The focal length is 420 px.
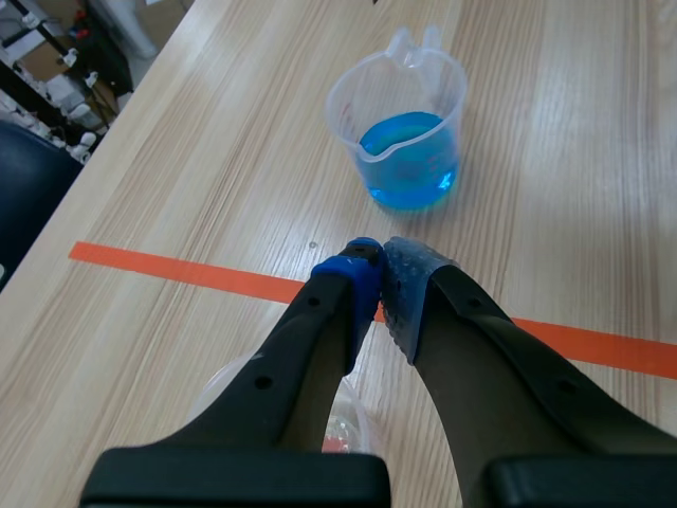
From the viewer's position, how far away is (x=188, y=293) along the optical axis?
0.35 metres

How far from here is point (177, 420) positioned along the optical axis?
30.1cm

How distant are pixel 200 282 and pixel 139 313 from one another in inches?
2.43

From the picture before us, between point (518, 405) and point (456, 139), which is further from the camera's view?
point (456, 139)

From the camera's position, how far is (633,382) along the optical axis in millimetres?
232

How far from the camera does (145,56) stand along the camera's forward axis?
7.284ft

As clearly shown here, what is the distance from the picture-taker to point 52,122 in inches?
65.53

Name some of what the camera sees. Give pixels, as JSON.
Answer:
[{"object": "blue beaker", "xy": [403, 134]}]

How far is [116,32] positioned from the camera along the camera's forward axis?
217.1 cm

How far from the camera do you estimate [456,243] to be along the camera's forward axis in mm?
304

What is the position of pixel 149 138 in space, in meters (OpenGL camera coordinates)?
(-0.223, 0.143, -0.479)

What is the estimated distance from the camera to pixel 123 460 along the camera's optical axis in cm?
4.5

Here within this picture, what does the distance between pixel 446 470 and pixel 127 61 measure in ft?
8.51

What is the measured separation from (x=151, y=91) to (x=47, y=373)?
14.10 inches

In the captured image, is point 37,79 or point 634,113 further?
point 37,79

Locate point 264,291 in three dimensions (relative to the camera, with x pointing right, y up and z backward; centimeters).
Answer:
(-6.1, -2.4, -33.2)
